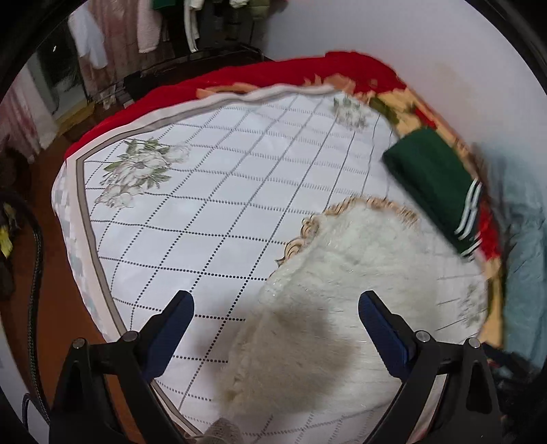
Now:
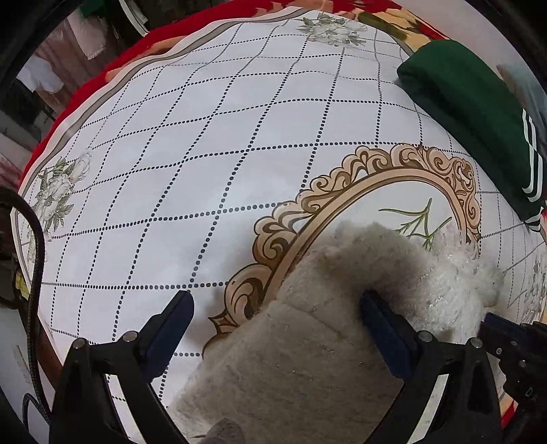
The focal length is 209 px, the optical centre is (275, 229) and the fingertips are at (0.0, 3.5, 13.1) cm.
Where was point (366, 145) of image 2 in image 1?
[355, 195]
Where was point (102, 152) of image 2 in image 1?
[202, 152]
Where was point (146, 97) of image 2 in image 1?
[236, 128]
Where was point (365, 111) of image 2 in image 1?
[358, 178]
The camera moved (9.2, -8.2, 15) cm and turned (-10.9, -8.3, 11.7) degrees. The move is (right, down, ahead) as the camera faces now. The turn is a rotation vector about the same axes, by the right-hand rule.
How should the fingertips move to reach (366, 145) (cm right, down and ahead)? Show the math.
Match in image 1: (355, 195)
Lens distortion: too large to triangulate
Depth ≈ 17.1 cm
Right of the camera ≈ 8.5 cm
Down from the camera ≈ -7.9 cm
Offset = (right, down, depth) - fingertips = (8.5, -7.9, 17.1) - (0.0, 3.5, 13.1) = (8.5, -11.4, 4.0) cm
Between the fingers? no
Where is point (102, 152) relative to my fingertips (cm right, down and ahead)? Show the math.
Match in image 1: (202, 152)
Lens distortion: too large to triangulate
Depth ≈ 17.1 cm
Right of the camera ≈ -20.3 cm
Down from the camera ≈ -9.0 cm
Offset = (right, down, depth) - fingertips = (-20.3, -9.0, 17.1) - (0.0, 3.5, 13.1) = (-20.3, -12.5, 4.0) cm
Between the fingers? no
